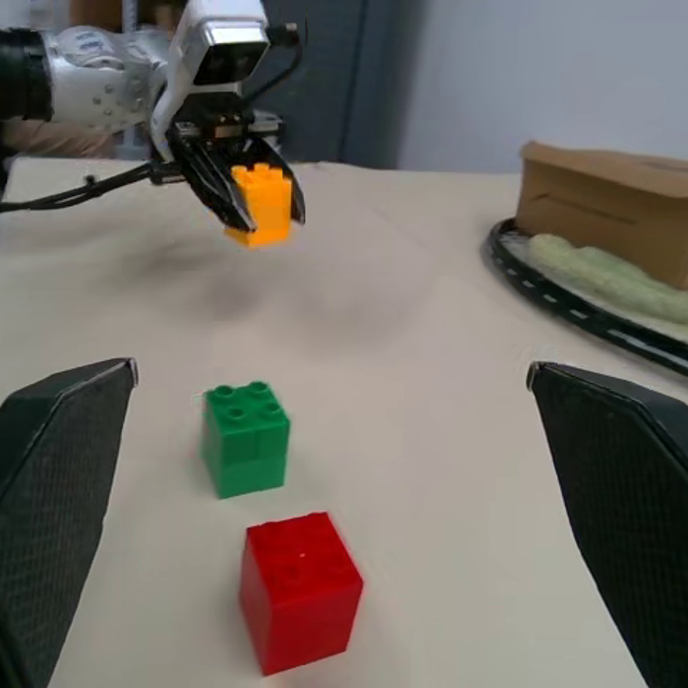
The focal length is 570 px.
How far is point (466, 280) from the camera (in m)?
0.51
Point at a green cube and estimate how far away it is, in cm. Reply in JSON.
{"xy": [245, 423], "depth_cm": 23.4}
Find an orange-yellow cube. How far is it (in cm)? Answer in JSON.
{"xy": [265, 187], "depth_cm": 33.6}
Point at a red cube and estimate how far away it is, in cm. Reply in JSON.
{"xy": [300, 594], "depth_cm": 16.9}
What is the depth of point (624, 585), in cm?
7.2
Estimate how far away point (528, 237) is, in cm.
60.6
